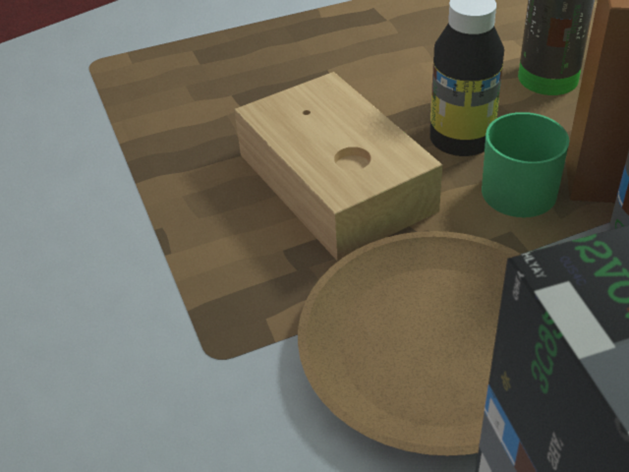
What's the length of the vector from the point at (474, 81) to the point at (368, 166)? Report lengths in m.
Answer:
0.095 m
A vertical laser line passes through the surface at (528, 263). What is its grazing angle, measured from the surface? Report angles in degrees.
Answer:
90 degrees
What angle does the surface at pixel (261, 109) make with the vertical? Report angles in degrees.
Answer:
90 degrees
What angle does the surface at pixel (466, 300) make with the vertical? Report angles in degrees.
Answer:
90 degrees
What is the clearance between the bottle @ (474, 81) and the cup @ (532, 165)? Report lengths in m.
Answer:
0.021 m
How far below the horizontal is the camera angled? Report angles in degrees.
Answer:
44 degrees
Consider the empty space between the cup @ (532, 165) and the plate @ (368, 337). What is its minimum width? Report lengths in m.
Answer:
0.040 m
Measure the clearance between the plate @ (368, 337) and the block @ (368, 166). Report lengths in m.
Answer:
0.009 m
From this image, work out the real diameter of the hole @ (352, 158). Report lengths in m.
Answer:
0.024 m
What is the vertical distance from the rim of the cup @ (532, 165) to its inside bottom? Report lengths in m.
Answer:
0.039 m
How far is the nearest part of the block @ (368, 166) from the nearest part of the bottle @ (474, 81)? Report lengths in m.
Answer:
0.039 m
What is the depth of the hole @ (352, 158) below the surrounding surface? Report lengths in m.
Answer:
0.007 m
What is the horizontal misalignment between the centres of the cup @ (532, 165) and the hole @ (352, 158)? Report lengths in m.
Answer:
0.113 m
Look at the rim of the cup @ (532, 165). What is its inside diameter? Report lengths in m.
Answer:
0.050 m
